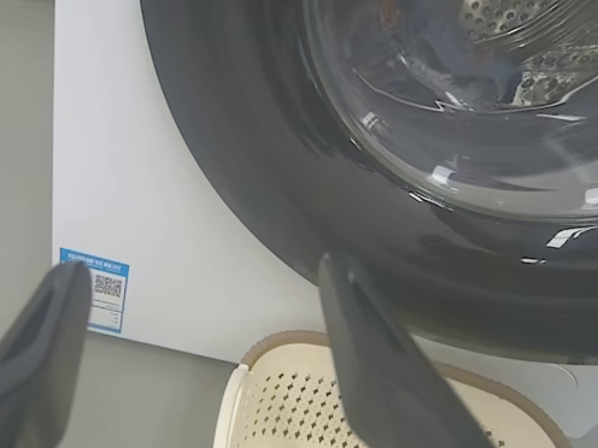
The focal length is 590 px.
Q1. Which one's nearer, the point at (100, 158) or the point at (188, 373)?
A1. the point at (100, 158)

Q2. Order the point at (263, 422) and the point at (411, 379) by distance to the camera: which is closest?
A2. the point at (411, 379)

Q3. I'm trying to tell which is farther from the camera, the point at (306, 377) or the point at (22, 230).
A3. the point at (22, 230)

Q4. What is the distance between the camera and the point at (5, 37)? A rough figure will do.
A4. about 996 millimeters

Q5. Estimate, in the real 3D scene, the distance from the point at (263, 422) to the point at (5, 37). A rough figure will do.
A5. about 839 millimeters

